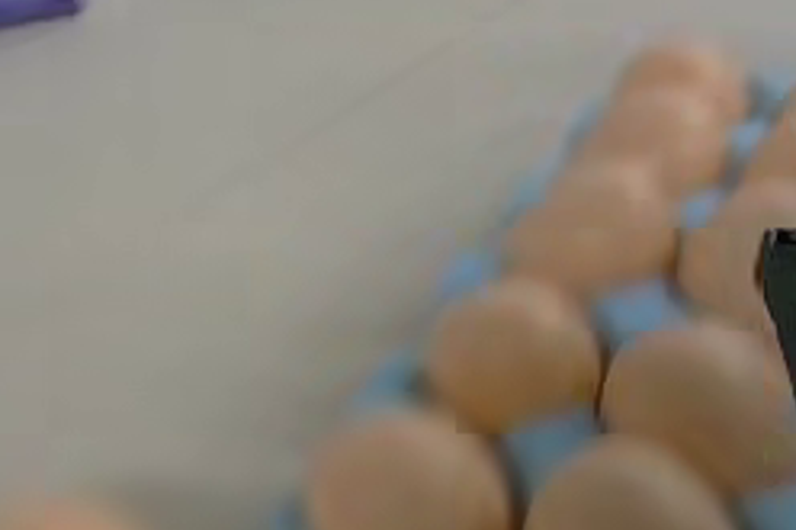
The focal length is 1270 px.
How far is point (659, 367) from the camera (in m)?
0.263
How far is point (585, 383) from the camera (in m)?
0.270
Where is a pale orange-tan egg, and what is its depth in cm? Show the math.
Pixel: (511, 354)
Edges: (429, 379), (588, 330)
Apparent size = sqrt((588 - 429)**2 + (379 - 330)**2) = 166 px
True size ~ 3.6 cm
Distance from the camera = focal length * true size / apparent size = 1270 * 3.6 / 166 = 27.5 cm
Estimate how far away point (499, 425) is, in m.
0.267
